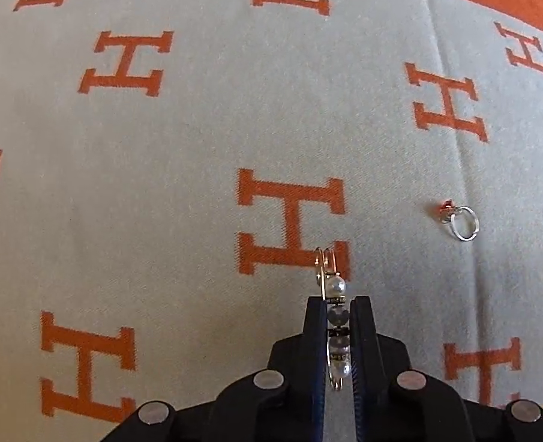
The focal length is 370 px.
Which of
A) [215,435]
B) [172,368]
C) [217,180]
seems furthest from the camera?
[217,180]

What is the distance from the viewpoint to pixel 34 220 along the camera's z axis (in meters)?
0.145

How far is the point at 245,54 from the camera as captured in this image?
0.176 meters

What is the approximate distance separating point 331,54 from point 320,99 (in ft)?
0.104

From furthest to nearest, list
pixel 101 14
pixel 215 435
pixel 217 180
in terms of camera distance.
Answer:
pixel 101 14 > pixel 217 180 > pixel 215 435

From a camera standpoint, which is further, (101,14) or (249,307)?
(101,14)

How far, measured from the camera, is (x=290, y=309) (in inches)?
5.62

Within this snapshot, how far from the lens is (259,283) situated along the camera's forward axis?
0.145 metres

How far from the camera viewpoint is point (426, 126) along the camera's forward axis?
0.172 meters

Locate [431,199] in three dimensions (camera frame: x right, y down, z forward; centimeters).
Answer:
(7.4, -1.0, 16.1)

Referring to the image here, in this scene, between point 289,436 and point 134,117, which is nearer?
point 289,436

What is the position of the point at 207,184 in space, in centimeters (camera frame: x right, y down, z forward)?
(-2.7, -1.5, 15.5)

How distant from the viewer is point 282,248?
5.89 inches

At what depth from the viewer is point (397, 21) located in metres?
0.193

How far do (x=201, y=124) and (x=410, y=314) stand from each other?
12.4 centimetres

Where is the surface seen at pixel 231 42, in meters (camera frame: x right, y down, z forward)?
(-0.023, -0.092, 0.178)

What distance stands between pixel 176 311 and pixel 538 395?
0.583ft

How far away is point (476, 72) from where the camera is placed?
18.8 cm

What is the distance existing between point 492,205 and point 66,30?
261 millimetres

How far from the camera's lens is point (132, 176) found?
0.503 feet

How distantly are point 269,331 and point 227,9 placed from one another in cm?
17.0

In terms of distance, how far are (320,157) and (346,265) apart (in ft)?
0.162

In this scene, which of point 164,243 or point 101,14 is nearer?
point 164,243
